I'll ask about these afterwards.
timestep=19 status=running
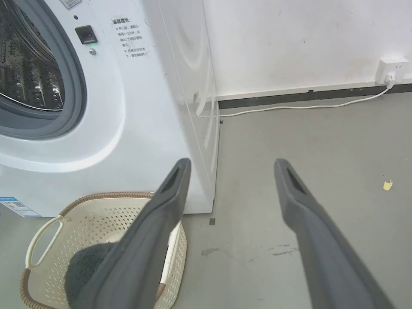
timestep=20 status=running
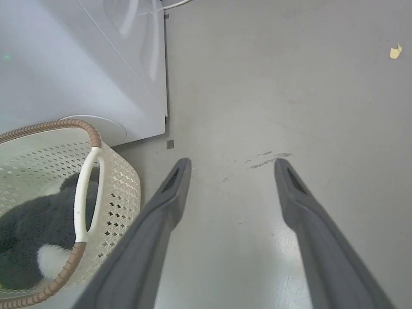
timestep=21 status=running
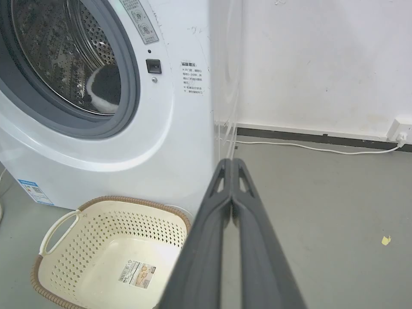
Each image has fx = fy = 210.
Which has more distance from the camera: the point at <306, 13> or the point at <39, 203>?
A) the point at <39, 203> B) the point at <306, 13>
A
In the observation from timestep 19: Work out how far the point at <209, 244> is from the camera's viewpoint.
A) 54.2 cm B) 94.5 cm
A
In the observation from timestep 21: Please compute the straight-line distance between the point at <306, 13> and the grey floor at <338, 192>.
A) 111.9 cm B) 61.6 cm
B
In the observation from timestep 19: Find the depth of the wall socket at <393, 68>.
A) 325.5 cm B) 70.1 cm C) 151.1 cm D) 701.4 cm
B
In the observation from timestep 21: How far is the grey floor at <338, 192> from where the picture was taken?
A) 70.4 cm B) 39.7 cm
A
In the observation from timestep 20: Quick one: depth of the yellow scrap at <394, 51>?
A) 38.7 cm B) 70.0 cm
A
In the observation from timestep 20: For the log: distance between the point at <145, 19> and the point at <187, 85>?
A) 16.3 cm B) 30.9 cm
A
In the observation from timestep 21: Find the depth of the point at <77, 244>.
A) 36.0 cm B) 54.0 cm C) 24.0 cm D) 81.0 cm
B
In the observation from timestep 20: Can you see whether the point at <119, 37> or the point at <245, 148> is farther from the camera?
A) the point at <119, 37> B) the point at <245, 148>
B
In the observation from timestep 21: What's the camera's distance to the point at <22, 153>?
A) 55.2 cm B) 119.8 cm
A
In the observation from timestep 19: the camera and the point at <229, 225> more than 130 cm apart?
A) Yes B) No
B
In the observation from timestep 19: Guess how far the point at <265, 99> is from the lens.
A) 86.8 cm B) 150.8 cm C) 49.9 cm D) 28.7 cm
A
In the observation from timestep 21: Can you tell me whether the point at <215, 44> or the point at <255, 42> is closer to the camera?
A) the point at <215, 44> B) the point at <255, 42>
A
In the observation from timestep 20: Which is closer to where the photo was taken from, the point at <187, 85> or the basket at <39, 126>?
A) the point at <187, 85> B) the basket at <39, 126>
B
